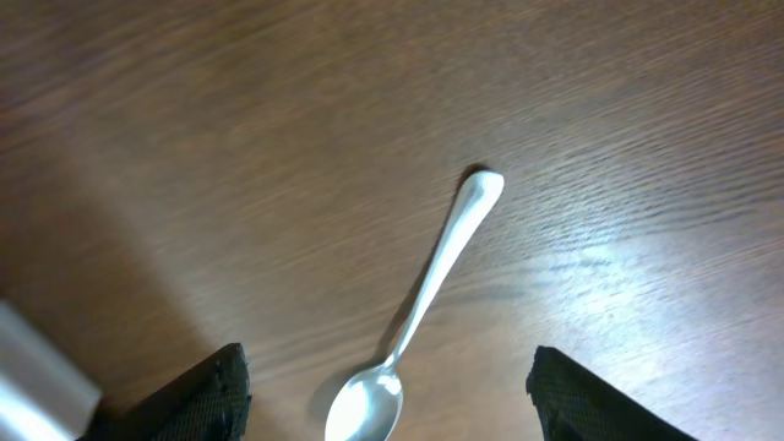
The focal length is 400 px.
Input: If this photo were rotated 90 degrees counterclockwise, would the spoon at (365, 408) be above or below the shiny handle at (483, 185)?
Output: below
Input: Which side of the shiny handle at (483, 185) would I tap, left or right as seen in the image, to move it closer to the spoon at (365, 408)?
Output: right
